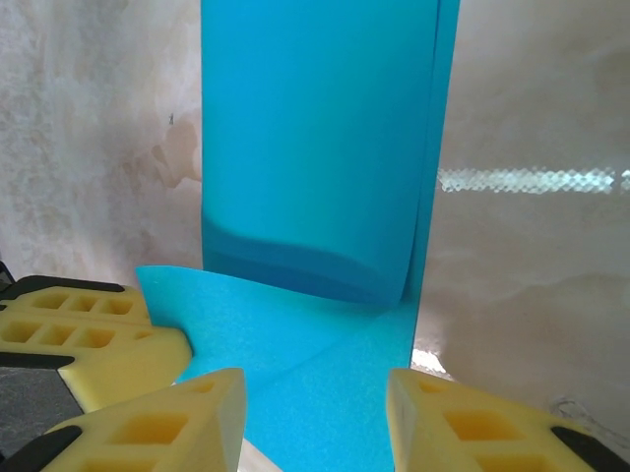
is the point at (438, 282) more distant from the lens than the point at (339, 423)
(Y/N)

N

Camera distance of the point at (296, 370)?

14 cm

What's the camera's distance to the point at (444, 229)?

9 cm

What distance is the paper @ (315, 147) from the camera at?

11 cm

